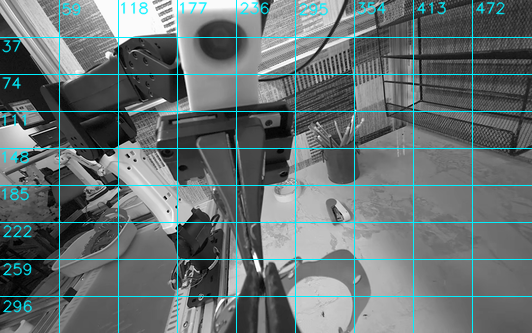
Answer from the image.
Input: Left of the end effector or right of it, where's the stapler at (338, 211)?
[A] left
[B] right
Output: [B] right
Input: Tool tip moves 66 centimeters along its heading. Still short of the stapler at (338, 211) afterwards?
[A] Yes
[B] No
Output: [B] No
